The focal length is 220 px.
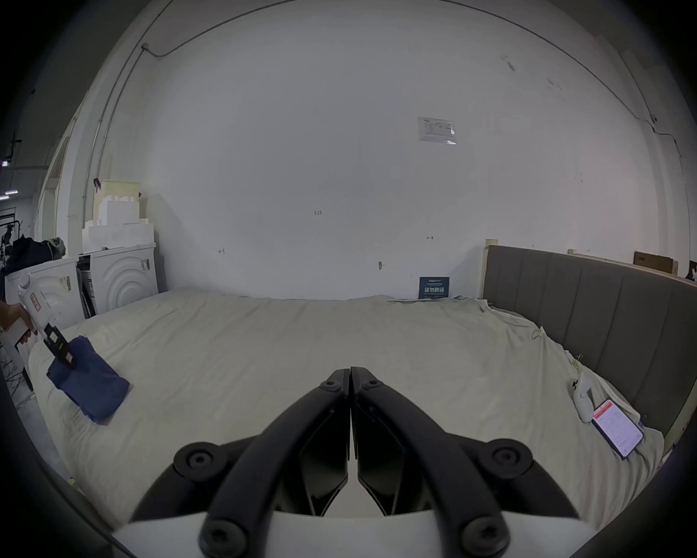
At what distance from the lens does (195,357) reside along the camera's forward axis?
50.1 cm

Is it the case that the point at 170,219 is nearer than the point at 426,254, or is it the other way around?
the point at 426,254

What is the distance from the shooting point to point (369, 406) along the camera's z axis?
7.3 centimetres

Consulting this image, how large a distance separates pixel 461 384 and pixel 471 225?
0.96 meters

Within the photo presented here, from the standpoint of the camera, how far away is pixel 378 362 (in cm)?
54.0

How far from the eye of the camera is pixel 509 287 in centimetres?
77.0

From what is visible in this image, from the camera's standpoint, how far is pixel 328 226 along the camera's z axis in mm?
1144

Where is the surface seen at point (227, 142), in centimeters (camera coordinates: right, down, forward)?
(-79.5, -88.3, 108.2)

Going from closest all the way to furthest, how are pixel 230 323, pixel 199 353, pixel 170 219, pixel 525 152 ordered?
1. pixel 199 353
2. pixel 230 323
3. pixel 525 152
4. pixel 170 219

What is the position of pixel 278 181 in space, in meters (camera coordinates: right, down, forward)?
(-0.404, -0.554, 1.116)

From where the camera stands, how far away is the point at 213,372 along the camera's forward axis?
17.82 inches

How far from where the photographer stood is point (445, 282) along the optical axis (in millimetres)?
1148

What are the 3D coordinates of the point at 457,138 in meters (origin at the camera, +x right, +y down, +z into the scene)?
(0.625, -0.814, 0.976)

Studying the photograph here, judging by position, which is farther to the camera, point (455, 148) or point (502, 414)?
point (455, 148)

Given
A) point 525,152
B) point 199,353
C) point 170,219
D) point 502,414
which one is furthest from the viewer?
point 170,219

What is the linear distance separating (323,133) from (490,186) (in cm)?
101.4

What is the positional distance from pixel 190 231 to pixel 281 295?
82.7 centimetres

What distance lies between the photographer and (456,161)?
1008 mm

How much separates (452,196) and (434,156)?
0.25 meters

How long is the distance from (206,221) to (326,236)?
83.6 centimetres

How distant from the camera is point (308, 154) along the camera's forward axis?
3.519ft

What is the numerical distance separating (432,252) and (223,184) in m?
1.34
